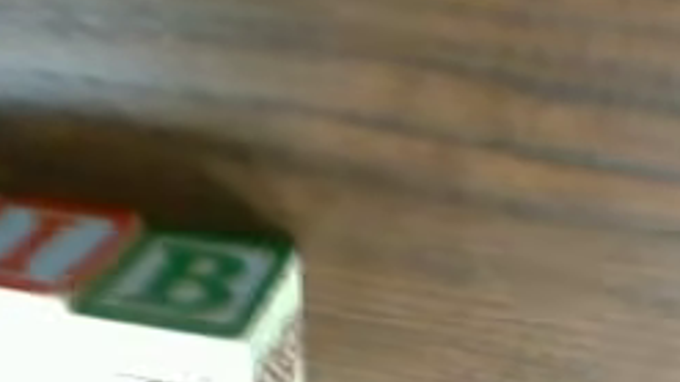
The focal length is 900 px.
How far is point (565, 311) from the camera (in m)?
0.148
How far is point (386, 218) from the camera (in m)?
0.151
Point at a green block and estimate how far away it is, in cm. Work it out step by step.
Pixel: (188, 284)
Opposite edges: (99, 276), (269, 290)
Apparent size = sqrt((269 - 99)**2 + (290 - 276)**2) = 171 px
Actual size ~ 2.8 cm
Depth = focal length * actual size / apparent size = 900 * 2.8 / 171 = 14.7 cm
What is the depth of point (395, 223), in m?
0.151
